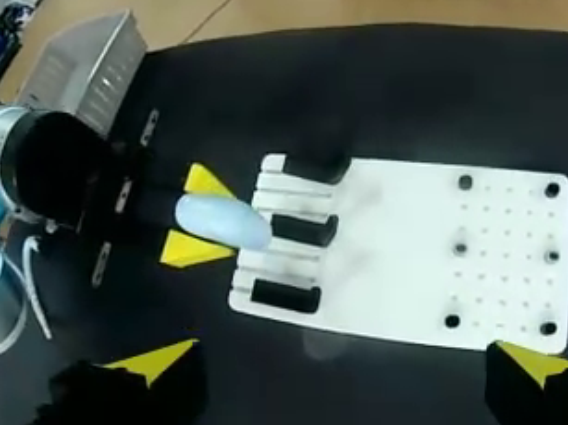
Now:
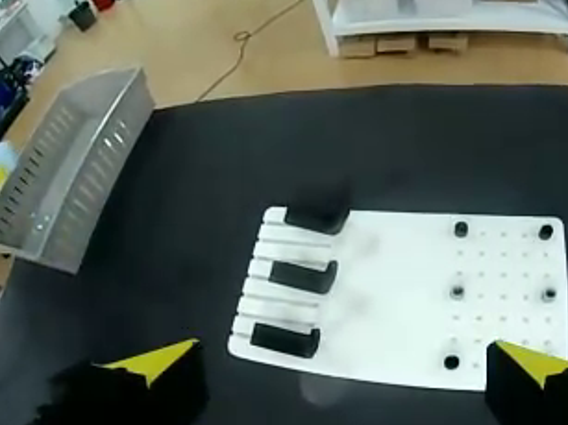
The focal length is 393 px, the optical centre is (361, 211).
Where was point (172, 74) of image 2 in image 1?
[166, 8]
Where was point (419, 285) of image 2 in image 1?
[421, 240]
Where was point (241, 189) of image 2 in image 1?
[237, 135]
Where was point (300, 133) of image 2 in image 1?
[298, 76]
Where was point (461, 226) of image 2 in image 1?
[466, 179]
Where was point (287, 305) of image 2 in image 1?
[288, 259]
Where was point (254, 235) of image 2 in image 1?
[252, 184]
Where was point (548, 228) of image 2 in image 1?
[554, 185]
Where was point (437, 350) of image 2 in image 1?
[438, 308]
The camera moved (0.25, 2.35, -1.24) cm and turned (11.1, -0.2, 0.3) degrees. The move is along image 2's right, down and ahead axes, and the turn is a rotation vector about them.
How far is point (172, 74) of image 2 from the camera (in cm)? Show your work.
Match in image 1: (166, 8)
Lens distortion: too large to triangulate
Estimated depth ≈ 201.2 cm
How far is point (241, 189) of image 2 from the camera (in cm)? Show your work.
Match in image 1: (237, 135)
Lens distortion: too large to triangulate
Estimated depth ≈ 43.4 cm
